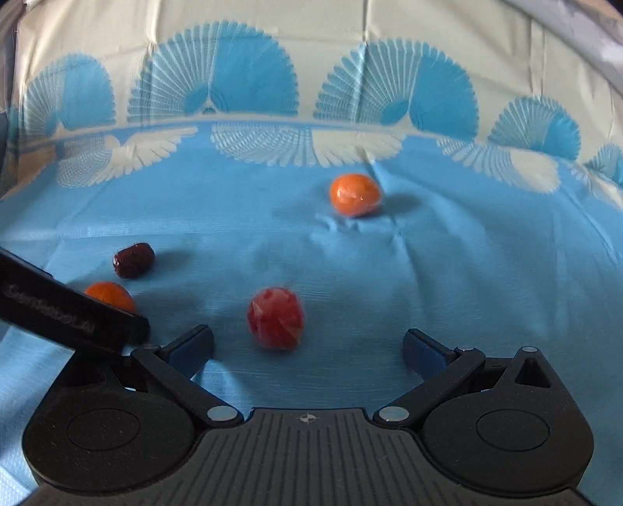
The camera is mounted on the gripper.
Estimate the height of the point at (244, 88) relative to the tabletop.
57 millimeters
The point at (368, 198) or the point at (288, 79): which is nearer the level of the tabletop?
the point at (368, 198)
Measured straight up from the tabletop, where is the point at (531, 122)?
58 millimeters
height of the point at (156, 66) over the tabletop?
113 millimeters
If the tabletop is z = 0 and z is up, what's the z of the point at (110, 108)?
66 millimeters
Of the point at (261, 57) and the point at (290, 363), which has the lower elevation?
the point at (290, 363)
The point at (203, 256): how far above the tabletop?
0 millimeters
